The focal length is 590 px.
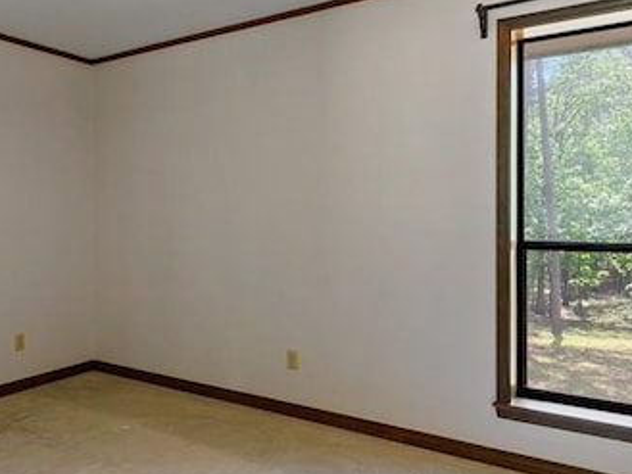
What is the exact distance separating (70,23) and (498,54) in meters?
2.58

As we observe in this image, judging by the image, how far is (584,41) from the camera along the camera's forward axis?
310cm

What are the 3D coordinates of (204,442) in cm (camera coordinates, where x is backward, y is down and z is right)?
(-322, 113, -63)

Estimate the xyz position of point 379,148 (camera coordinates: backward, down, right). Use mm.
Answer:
(-3401, -500, 331)

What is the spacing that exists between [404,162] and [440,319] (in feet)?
2.83

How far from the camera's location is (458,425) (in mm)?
3256

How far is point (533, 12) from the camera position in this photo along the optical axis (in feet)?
9.94

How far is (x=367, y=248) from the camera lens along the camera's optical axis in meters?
3.46

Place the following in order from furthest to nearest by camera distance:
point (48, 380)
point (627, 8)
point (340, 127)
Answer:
point (48, 380) > point (340, 127) > point (627, 8)

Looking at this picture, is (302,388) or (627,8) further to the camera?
(302,388)

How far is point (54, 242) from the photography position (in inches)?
166

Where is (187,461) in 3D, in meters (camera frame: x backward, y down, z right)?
(-2.96, 1.14, -0.67)

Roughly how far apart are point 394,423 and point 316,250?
3.47 feet

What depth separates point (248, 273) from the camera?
3.89 metres

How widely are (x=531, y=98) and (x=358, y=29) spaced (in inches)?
39.1

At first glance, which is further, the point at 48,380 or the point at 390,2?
the point at 48,380

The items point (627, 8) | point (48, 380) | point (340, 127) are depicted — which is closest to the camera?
point (627, 8)

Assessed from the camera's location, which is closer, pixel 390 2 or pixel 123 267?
pixel 390 2

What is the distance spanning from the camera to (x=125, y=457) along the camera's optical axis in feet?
9.69

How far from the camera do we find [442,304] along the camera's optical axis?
10.7ft

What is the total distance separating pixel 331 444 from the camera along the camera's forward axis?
331 centimetres

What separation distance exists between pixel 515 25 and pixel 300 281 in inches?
70.7

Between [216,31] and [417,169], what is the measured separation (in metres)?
1.70
